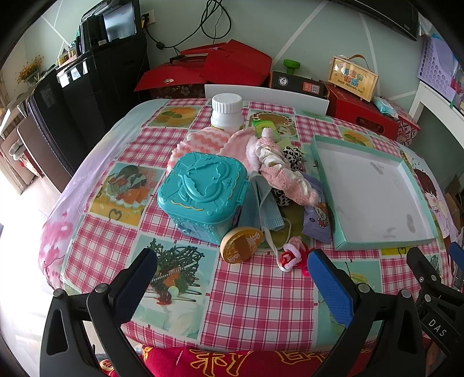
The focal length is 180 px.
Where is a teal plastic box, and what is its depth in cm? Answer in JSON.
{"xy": [203, 193], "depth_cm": 16.2}
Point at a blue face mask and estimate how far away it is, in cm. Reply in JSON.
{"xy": [265, 206], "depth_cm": 22.2}
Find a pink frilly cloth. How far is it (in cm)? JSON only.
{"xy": [286, 177], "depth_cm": 18.0}
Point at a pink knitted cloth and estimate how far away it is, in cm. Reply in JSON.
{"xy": [200, 141], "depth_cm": 25.7}
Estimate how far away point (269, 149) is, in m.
0.200
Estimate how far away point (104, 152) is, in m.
0.335
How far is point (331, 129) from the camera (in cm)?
39.3
